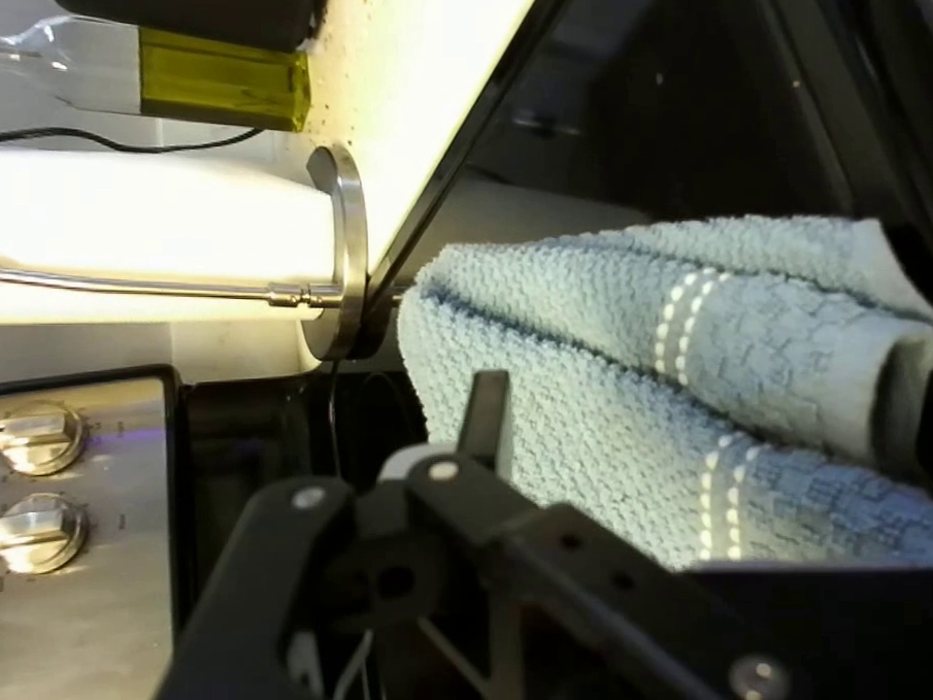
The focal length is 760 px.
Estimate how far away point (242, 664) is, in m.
0.08
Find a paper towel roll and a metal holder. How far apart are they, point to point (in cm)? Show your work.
Paper towel roll: at (86, 213), depth ~ 47.7 cm
Metal holder: at (338, 296), depth ~ 53.7 cm
Gap across the image ~ 14.9 cm
Depth gap = 53.7 - 47.7 = 6.0 cm
Distance = sqrt(gap across the image**2 + depth gap**2) = sqrt(14.9**2 + 6.0**2) = 16.1 cm
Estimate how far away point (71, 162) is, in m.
0.50
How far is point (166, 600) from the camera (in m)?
0.51
